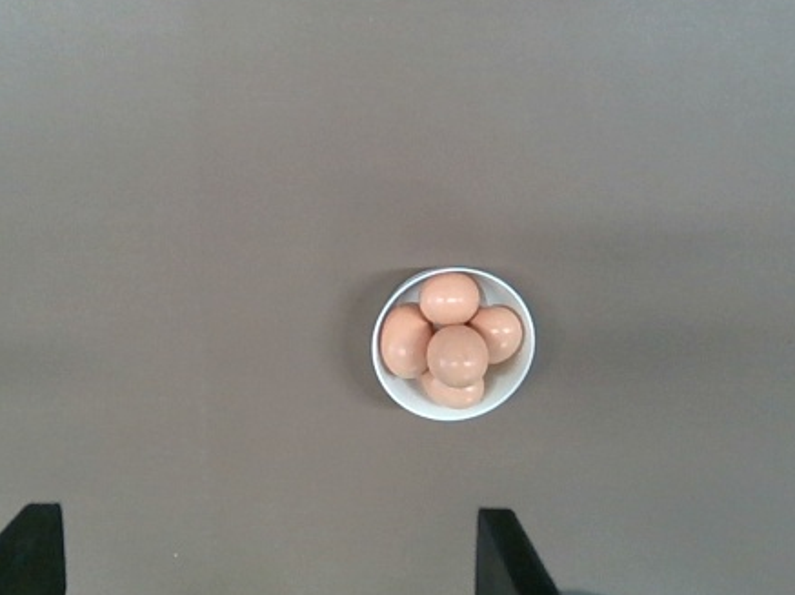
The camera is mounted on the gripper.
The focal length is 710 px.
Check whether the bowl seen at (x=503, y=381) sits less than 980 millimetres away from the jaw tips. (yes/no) Yes.
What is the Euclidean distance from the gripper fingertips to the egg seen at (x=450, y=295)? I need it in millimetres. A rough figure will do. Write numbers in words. Three hundred fifty-one millimetres.
